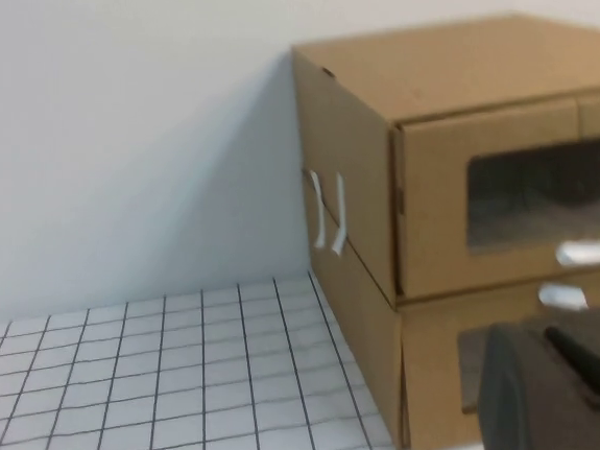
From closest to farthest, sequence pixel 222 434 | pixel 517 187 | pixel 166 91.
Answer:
pixel 517 187, pixel 222 434, pixel 166 91

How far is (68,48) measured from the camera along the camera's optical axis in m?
0.68

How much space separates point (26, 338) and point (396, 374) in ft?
1.54

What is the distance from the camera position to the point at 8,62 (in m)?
0.68

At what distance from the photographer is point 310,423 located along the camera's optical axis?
1.876 feet

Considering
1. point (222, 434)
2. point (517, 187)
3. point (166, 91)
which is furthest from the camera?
point (166, 91)

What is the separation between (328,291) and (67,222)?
1.050ft

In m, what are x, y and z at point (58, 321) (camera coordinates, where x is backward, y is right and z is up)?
(-0.780, -0.295, -0.118)

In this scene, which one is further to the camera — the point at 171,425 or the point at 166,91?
the point at 166,91

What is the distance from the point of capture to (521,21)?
692mm

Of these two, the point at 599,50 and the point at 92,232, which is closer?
the point at 599,50

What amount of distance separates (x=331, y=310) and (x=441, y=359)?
260mm

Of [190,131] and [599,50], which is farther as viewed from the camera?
[190,131]

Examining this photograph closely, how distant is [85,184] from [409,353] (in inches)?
17.62

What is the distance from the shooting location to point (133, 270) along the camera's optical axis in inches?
31.26

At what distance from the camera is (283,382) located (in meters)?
0.63

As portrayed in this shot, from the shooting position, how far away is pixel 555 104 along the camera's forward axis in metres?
0.42

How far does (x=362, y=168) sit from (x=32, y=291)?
0.49 m

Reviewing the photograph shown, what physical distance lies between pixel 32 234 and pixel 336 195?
38.5cm

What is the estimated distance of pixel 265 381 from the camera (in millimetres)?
632

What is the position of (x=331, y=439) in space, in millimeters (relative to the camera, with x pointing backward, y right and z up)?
(-552, 27, -186)

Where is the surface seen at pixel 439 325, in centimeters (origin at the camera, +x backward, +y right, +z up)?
(-47.7, 10.5, -7.5)

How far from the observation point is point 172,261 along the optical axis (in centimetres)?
79.8
